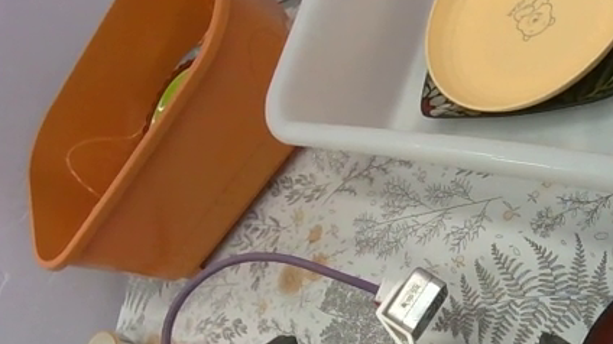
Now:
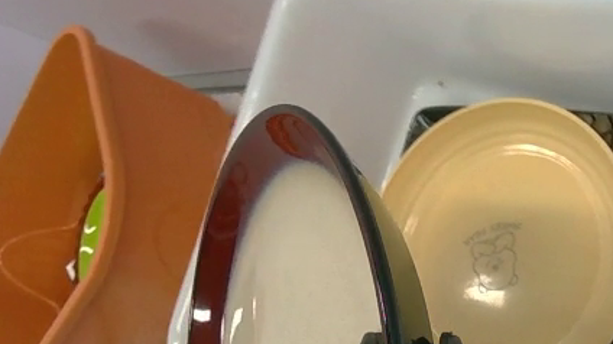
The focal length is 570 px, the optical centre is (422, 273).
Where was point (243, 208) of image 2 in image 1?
out of view
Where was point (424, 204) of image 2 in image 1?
out of view
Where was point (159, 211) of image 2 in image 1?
[252, 25]
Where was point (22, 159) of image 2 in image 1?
[105, 55]
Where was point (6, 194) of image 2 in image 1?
[85, 91]
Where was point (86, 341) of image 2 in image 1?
[177, 147]
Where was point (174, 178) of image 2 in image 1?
[262, 9]
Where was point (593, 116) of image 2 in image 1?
out of view
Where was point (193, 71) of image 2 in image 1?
hidden
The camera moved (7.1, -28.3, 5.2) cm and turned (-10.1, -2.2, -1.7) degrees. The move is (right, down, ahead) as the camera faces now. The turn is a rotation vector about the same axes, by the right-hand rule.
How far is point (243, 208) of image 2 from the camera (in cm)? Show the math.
Same point in image 1: out of view, so can't triangulate
Estimated depth ≈ 25.0 cm
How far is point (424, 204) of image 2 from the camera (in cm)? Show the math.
Same point in image 1: out of view, so can't triangulate
Estimated depth ≈ 40.5 cm
